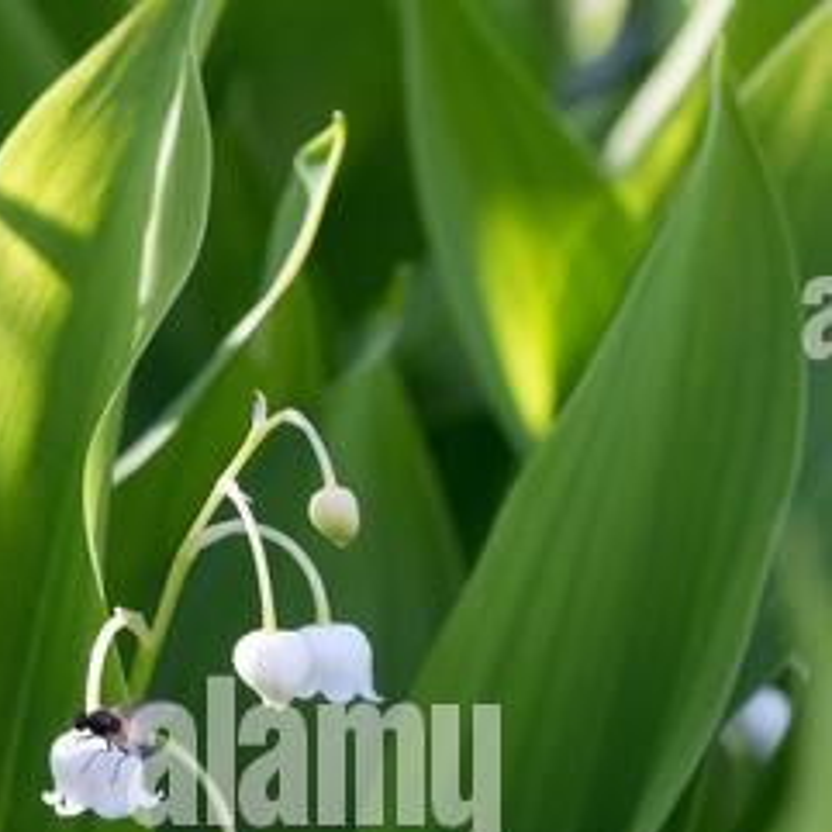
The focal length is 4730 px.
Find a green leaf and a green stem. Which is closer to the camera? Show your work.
Green leaf: at (592, 626), depth ~ 36.5 cm
Green stem: at (201, 526), depth ~ 33.0 cm
Comparison: 33.0 < 36.5
Closer to the camera: green stem
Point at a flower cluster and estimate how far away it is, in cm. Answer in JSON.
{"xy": [260, 661], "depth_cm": 32.8}
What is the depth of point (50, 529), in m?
0.357
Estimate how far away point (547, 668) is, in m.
0.364
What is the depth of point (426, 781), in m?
0.362
